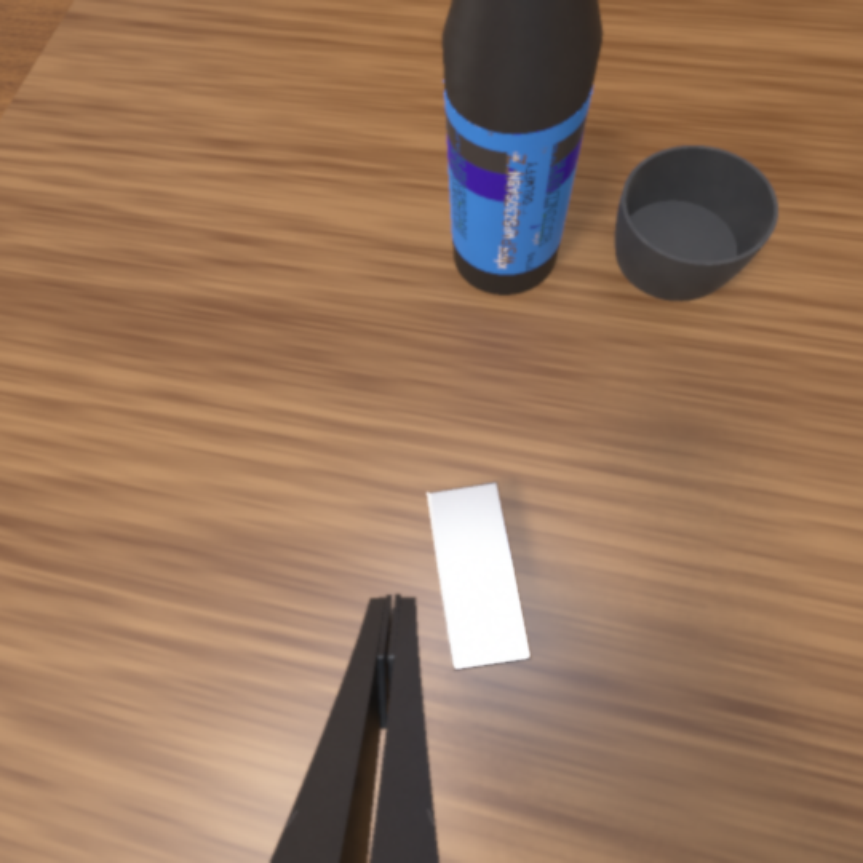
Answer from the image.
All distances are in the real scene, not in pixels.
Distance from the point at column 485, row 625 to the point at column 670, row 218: 189 millimeters
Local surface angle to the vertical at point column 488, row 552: 90°
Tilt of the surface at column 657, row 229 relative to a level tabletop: 0°
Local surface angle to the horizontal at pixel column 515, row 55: 71°
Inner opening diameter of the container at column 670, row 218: 54 millimeters
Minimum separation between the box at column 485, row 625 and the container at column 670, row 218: 106 millimeters
